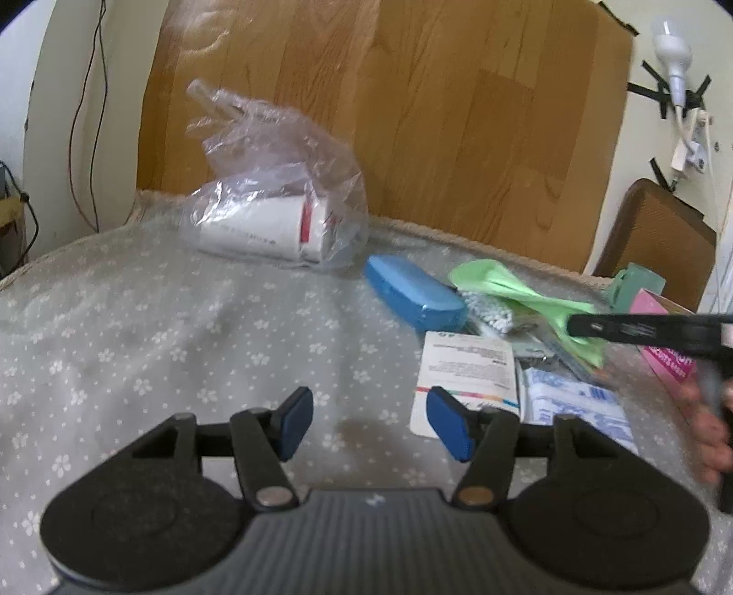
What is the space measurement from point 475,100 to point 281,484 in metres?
0.48

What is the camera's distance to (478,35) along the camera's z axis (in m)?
0.33

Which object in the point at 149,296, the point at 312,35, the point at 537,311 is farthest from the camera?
the point at 312,35

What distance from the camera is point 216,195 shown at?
1.105 ft

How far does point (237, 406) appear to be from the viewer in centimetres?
17.1

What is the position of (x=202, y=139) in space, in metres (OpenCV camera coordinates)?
(-0.216, -0.215, 0.346)

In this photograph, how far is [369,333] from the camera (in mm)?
274

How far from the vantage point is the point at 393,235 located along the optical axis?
482 mm

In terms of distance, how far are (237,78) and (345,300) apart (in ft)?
1.21

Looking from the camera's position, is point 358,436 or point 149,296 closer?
point 358,436

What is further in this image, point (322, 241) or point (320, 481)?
point (322, 241)

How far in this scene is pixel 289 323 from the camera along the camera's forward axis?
26.2 cm

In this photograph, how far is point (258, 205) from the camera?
1.159 ft

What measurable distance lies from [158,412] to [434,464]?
150 millimetres

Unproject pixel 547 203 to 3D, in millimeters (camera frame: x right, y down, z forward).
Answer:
(265, -166, 458)

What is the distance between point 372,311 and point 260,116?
0.29 metres

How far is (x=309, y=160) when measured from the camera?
1.266ft

